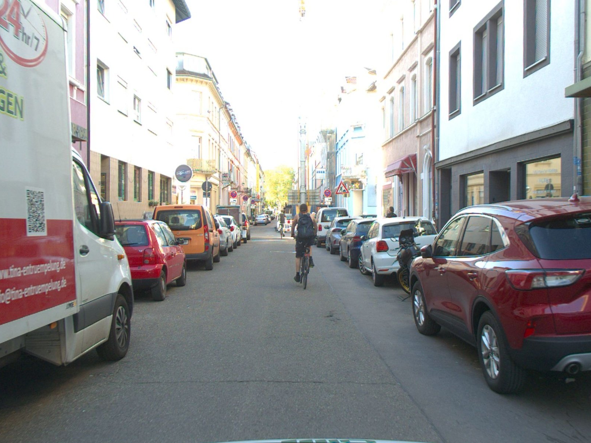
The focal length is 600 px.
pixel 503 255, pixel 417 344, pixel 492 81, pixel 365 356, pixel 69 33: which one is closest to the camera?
pixel 69 33

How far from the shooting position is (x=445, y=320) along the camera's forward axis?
24.1 feet

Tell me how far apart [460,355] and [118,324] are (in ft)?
12.4

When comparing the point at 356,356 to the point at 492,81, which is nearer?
the point at 356,356

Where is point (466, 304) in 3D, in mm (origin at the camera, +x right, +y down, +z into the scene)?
(1829, 848, 6391)

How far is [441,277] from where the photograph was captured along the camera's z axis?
707 centimetres

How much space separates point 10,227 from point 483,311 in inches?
166

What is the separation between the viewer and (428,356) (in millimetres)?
6748

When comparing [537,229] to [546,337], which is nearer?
[546,337]

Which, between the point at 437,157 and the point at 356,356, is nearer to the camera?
the point at 356,356

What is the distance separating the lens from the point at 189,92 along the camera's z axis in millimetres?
48587

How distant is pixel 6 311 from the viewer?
3.68 meters

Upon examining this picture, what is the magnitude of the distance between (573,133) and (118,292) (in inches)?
376

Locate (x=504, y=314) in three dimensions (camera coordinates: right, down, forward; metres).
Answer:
(1.83, 0.78, 5.21)

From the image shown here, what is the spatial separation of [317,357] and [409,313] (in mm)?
3587

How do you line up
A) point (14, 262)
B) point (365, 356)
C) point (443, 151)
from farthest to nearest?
1. point (443, 151)
2. point (365, 356)
3. point (14, 262)

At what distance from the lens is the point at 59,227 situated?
4568 millimetres

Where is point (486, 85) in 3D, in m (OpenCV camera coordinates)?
(5.63, -3.84, 17.57)

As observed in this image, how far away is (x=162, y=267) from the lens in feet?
35.8

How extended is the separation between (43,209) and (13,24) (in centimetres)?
120

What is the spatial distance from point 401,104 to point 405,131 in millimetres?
2019

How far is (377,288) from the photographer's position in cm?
1306

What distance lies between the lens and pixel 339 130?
58869 mm
